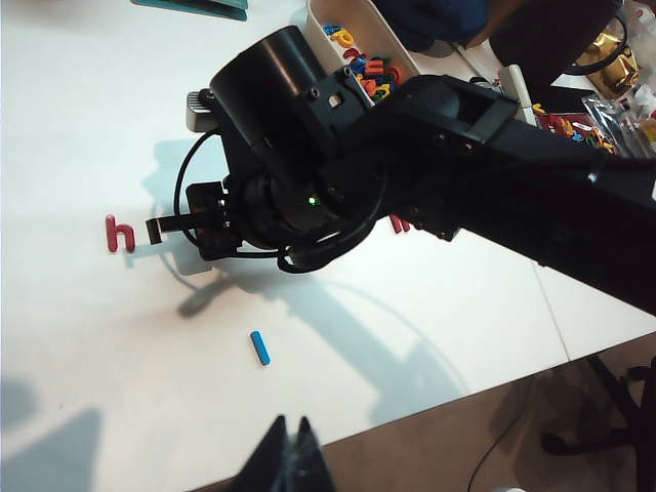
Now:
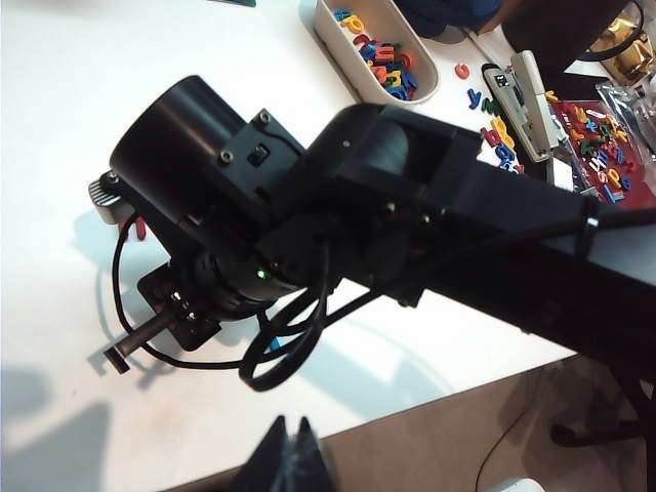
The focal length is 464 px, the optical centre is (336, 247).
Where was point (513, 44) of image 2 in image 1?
[500, 58]
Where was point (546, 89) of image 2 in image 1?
[533, 102]
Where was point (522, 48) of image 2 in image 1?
[509, 62]
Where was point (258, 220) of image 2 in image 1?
moved
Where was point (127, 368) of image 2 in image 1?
moved
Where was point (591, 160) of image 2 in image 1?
hidden
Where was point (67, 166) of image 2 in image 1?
[59, 176]
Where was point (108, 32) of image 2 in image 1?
[101, 45]
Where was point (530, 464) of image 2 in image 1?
[521, 473]
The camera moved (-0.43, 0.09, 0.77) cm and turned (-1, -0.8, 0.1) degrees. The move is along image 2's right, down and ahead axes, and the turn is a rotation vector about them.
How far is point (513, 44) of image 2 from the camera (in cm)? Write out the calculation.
Same point in image 1: (500, 58)
Lens distortion: small
Without the rotation = (500, 58) rotated by (1, 0.8, -0.1) degrees = (508, 47)
Parallax in x = 508 - 513 = -5 px, too small to triangulate
Depth by eye ≈ 77.8 cm
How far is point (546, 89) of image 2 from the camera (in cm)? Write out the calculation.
Same point in image 1: (533, 102)
Lens distortion: small
Without the rotation = (533, 102) rotated by (1, 0.8, -0.1) degrees = (542, 92)
Parallax in x = 542 - 546 = -4 px, too small to triangulate
Depth by eye ≈ 76.8 cm
